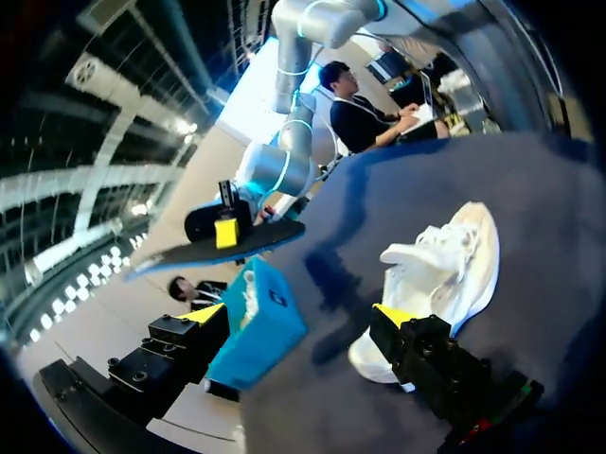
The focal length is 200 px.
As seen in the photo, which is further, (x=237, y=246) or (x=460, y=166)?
(x=460, y=166)

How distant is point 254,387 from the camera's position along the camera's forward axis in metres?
0.435

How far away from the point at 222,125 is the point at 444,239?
241.0 cm

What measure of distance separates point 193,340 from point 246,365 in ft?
1.579

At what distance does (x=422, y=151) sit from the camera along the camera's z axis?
475 mm

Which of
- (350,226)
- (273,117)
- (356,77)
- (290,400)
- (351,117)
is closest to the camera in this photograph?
(290,400)

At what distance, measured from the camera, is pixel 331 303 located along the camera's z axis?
44.6cm

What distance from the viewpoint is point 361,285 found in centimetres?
40.8

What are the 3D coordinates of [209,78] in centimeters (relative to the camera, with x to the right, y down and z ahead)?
(-223.4, -378.1, 344.4)

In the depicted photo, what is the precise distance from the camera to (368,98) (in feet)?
6.493

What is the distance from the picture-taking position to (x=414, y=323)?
72mm

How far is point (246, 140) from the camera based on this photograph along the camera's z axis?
6.779 feet

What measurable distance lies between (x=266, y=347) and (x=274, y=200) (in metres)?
2.058

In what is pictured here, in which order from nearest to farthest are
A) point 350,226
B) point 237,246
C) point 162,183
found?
1. point 237,246
2. point 350,226
3. point 162,183

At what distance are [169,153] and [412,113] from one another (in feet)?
19.401

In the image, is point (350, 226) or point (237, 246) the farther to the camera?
point (350, 226)

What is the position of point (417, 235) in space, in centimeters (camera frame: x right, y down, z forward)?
(23.3, 0.8, 35.4)

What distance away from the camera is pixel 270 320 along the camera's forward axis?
16.06 inches

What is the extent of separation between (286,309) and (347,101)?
4.137 ft

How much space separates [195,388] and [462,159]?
242.9 cm

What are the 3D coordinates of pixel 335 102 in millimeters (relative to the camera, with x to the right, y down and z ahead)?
(233, -866, 1126)

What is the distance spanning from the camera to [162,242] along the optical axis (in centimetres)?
221.0

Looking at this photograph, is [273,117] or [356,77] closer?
[273,117]
